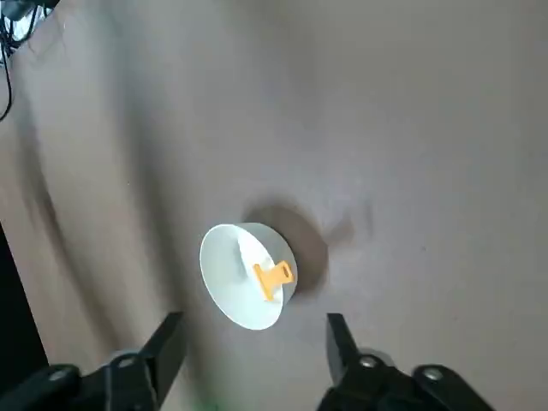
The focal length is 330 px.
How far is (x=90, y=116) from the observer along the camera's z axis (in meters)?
0.55

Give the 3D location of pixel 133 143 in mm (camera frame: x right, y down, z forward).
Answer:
(-210, -94, 489)

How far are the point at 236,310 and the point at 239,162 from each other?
16.8cm

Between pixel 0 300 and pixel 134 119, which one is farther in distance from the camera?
pixel 0 300

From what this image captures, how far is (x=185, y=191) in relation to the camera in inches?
17.33

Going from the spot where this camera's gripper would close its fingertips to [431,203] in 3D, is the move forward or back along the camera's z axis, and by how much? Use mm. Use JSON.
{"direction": "forward", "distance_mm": 99}

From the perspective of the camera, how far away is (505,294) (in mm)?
239

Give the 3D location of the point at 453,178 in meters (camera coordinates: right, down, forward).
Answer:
(0.130, -0.021, 0.241)

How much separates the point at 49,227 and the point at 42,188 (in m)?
0.10

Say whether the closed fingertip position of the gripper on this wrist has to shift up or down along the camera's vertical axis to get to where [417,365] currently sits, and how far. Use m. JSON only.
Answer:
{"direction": "down", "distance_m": 0.089}

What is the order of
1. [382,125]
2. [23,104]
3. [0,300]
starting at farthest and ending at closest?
[0,300], [23,104], [382,125]

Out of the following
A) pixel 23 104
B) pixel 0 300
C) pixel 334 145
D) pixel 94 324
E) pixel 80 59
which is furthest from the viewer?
pixel 0 300

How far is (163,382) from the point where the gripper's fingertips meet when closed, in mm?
51

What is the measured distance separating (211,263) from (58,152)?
49.1 centimetres

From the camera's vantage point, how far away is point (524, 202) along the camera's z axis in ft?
0.72

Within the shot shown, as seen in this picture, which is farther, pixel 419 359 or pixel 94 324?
pixel 94 324

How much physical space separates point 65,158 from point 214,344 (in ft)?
1.54

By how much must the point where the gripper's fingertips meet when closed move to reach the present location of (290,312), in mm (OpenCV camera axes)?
(26, 67, 224)

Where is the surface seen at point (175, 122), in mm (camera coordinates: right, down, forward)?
(-125, -106, 416)

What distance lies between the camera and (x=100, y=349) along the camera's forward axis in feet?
2.69

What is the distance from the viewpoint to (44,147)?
0.70m

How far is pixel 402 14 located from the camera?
0.769 ft

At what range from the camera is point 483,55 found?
0.21 m

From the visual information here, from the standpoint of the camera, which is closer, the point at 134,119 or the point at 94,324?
the point at 134,119

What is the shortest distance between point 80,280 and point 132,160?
442mm

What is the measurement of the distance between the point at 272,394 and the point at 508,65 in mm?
436

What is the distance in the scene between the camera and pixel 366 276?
306 mm
